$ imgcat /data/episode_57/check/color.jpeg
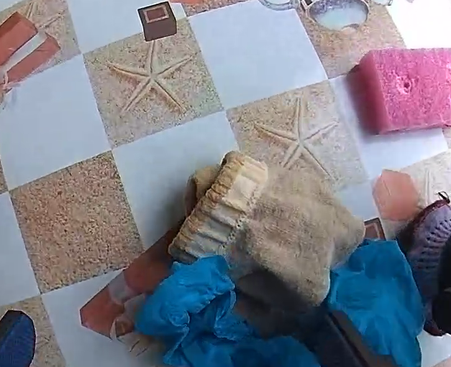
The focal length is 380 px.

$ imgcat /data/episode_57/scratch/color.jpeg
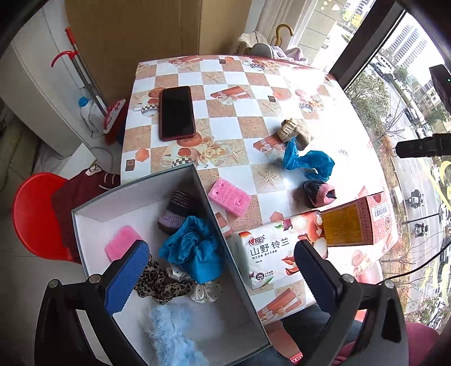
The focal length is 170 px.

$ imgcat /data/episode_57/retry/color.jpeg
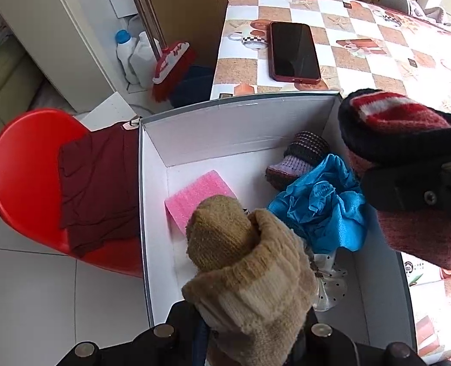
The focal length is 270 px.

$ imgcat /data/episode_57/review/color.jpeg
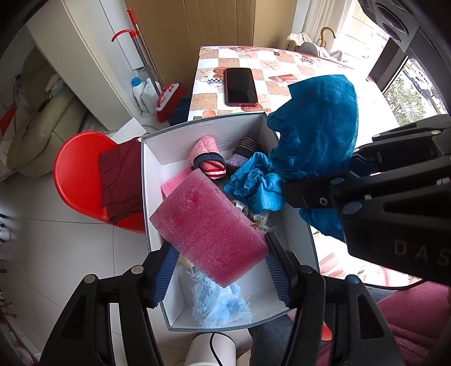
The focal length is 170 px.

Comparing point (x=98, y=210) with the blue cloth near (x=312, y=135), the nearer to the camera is the blue cloth near (x=312, y=135).
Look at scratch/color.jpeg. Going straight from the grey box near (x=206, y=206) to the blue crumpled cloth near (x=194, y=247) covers 5.7 cm.
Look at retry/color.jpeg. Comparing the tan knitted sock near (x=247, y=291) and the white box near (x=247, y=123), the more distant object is the white box.
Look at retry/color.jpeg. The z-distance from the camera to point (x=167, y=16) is 81.4 cm.
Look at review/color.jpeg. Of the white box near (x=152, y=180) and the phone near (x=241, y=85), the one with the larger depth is the phone.
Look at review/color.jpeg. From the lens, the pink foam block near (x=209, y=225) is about 9.7 cm away.
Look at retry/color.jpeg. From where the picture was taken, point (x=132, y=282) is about 80.0 cm away.
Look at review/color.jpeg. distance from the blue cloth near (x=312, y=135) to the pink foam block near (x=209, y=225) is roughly 7.7 cm
